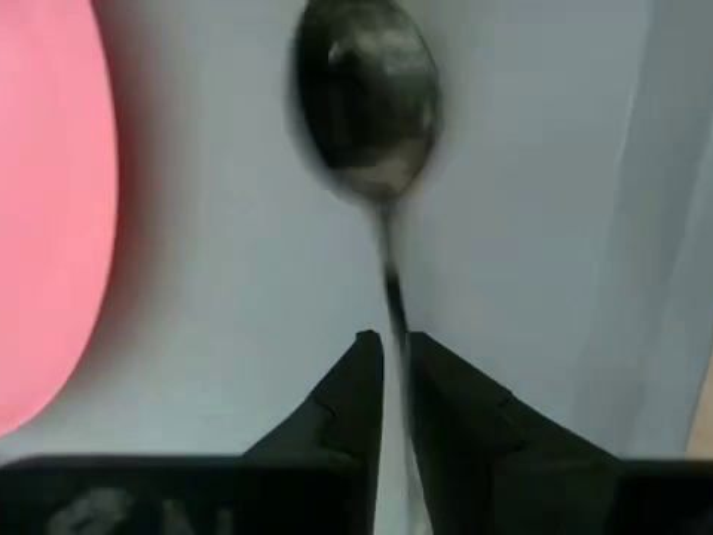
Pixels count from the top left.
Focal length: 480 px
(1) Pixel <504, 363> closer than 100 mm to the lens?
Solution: No.
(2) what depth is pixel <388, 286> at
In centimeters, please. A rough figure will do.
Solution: 14 cm.
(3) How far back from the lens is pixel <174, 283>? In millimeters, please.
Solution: 170 mm.
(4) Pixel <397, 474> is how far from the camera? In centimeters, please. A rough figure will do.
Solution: 15 cm.
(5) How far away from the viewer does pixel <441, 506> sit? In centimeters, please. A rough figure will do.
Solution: 8 cm.
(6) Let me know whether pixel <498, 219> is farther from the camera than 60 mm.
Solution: Yes.
